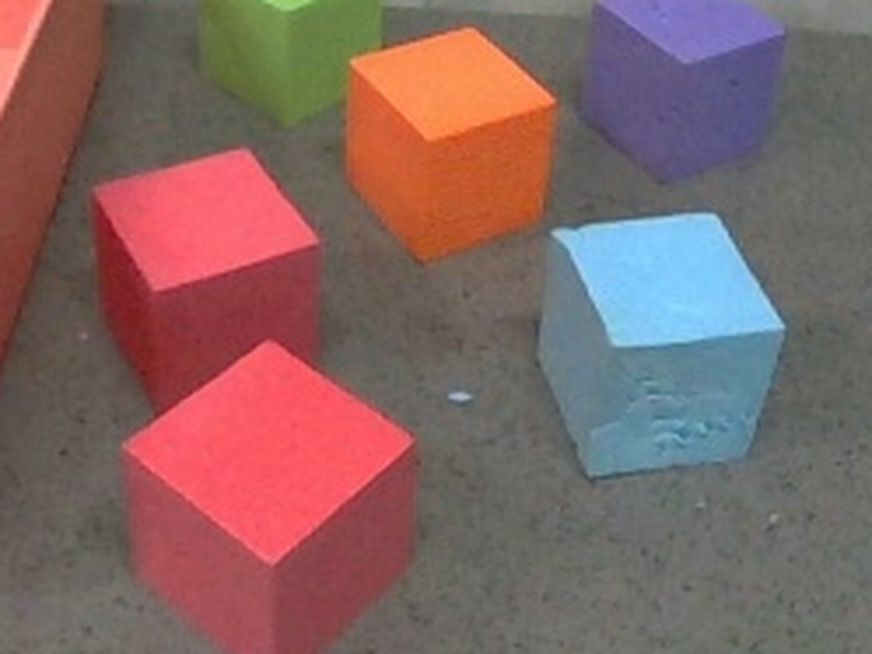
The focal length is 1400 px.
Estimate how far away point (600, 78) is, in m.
0.63
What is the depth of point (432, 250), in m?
0.55
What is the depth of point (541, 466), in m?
0.47
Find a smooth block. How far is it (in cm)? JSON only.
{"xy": [271, 491], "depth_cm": 37.6}
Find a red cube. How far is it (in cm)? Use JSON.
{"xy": [208, 264], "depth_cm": 45.2}
